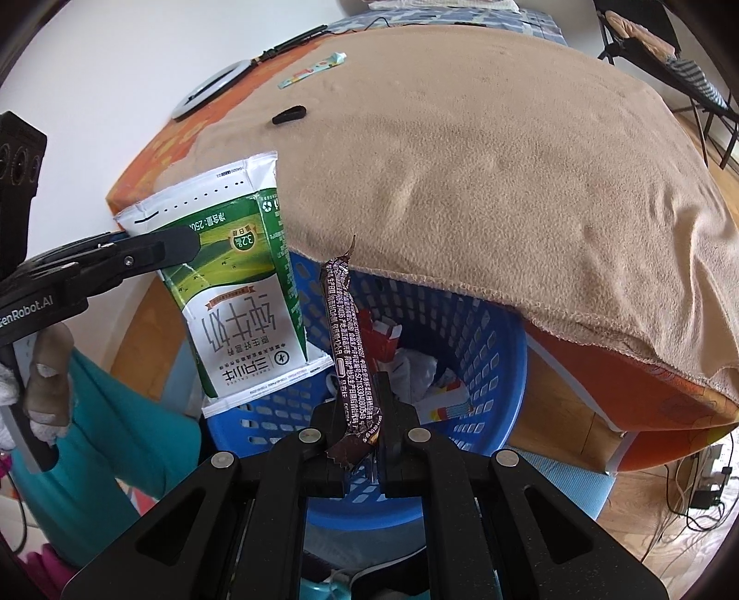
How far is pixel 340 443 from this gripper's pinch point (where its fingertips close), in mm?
55

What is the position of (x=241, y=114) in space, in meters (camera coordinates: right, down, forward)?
(-0.164, -0.257, 0.289)

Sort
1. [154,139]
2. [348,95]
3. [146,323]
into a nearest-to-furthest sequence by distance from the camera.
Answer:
1. [348,95]
2. [154,139]
3. [146,323]

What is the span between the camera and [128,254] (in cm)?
9.0

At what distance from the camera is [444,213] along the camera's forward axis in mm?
146

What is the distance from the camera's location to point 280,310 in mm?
145

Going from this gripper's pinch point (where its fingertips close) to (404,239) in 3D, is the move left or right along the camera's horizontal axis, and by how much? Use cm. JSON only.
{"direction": "right", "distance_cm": 2.0}

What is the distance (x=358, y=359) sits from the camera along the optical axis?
85 millimetres

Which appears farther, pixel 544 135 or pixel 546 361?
pixel 546 361

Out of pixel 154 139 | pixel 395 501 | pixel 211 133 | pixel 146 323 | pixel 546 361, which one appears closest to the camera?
pixel 395 501

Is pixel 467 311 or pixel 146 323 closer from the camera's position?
pixel 467 311

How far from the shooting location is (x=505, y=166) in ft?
0.491

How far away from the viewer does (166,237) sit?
106mm

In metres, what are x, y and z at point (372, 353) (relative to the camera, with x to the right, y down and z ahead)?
(0.011, 0.059, 0.352)

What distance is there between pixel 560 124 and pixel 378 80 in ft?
0.635

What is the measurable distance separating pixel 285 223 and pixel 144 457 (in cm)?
35.8

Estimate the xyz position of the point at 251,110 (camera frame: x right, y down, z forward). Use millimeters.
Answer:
(-150, -262, 289)

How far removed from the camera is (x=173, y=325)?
61.3cm

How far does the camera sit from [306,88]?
27.2 cm

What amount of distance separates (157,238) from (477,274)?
0.504 feet

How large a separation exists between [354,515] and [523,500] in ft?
0.428

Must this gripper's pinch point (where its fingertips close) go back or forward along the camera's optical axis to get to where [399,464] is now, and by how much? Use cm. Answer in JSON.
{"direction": "back", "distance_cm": 5.8}

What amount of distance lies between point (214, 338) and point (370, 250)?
3.82 inches

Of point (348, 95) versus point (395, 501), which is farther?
point (348, 95)

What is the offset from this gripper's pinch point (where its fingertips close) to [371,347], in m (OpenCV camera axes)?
(0.008, 0.013, 0.219)

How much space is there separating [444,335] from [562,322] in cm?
24.0

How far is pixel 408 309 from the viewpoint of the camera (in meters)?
0.360
